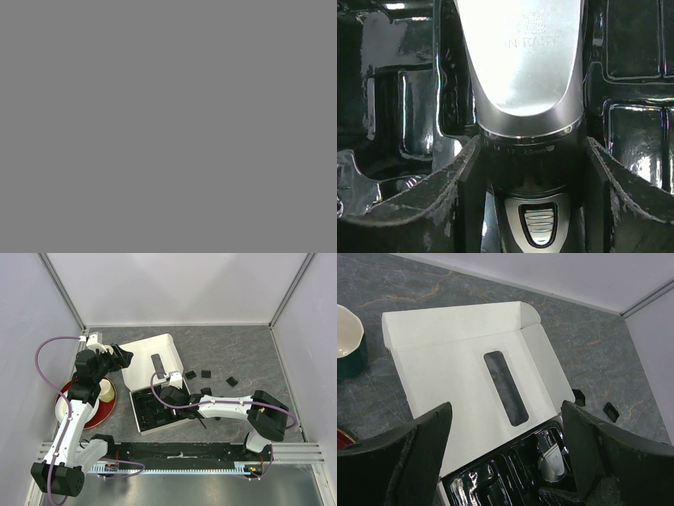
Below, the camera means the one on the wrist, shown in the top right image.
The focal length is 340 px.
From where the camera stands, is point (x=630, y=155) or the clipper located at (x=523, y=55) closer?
clipper located at (x=523, y=55)
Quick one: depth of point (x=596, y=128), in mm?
160
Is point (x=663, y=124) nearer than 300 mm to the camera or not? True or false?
True
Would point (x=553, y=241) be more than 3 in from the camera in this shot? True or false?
True
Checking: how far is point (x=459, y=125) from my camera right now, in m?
0.177
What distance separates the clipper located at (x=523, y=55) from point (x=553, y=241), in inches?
2.7
